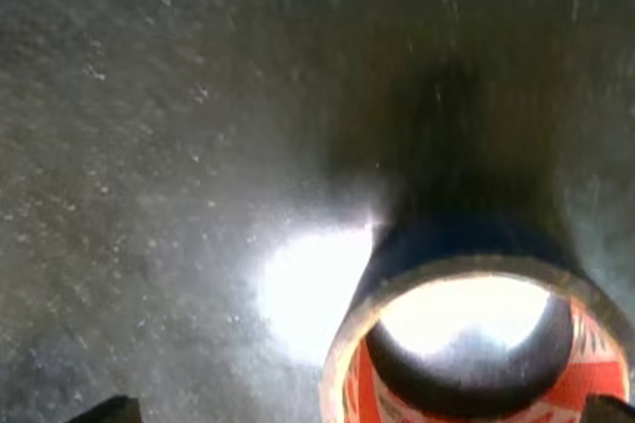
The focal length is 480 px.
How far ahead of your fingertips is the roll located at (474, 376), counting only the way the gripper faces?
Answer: 0.068 m.
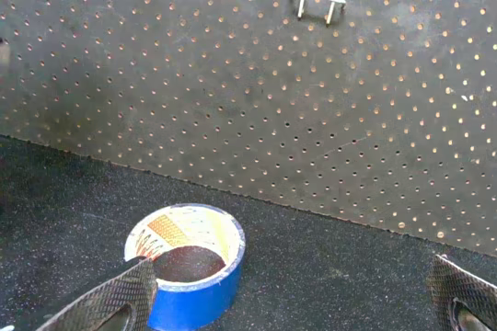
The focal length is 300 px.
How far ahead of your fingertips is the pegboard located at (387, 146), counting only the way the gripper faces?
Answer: 0.241 m.
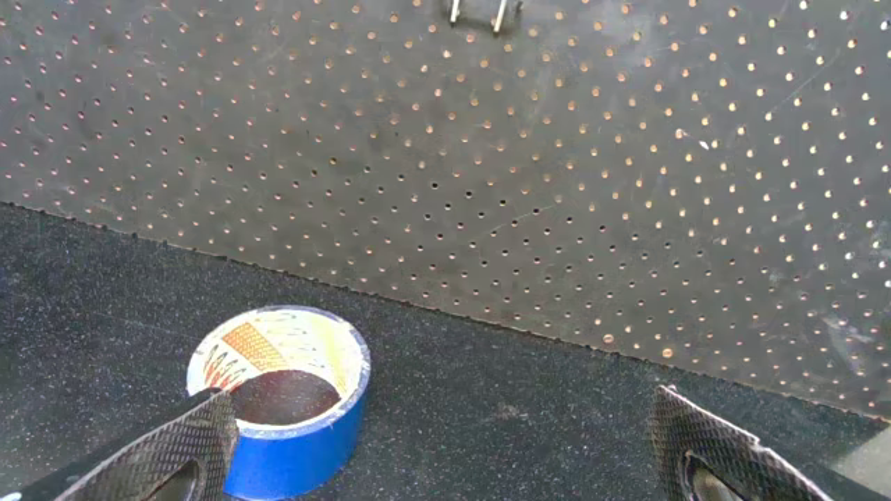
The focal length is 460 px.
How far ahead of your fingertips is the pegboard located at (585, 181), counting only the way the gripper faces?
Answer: 0.244 m.
